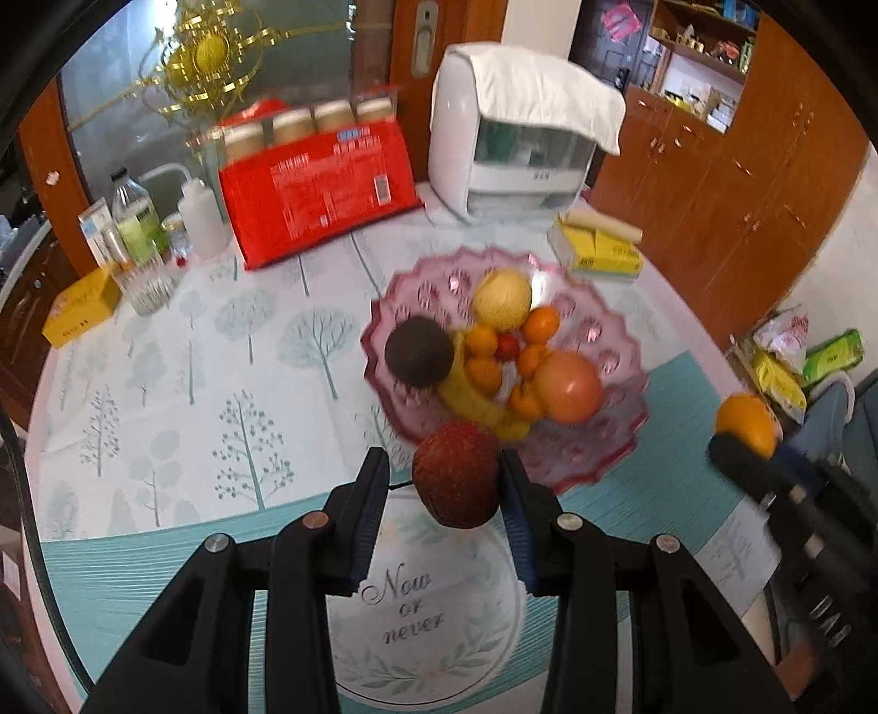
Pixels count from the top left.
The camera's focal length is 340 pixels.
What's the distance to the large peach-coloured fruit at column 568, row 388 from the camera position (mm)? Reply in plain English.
The range from the camera to the large peach-coloured fruit at column 568, row 388 is 276 millimetres.
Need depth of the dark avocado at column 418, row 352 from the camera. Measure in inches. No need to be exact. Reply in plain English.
Measured from the camera, the dark avocado at column 418, row 352 is 10 inches away.
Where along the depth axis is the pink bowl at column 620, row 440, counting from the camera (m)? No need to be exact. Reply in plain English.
The range from the camera to the pink bowl at column 620, row 440 is 0.25 metres.
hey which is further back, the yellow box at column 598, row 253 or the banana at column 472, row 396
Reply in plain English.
Of the yellow box at column 598, row 253 and the banana at column 472, row 396, the one sitting further away is the yellow box.
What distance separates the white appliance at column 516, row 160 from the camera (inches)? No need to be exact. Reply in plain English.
From the lens, the white appliance at column 516, row 160 is about 17 inches away.
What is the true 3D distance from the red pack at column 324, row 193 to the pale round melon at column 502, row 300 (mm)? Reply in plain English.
In the real scene, the red pack at column 324, row 193 and the pale round melon at column 502, row 300 are separated by 288 millimetres, point to point.
